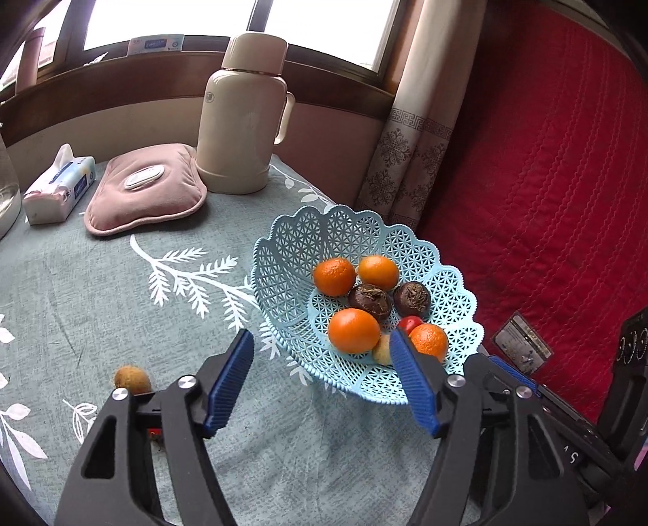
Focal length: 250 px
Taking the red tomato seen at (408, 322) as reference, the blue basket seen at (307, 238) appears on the left side in the photo.
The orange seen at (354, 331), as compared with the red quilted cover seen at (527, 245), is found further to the left in the image.
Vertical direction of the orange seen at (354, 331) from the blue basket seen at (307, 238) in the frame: down
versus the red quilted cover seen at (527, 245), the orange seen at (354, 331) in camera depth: closer
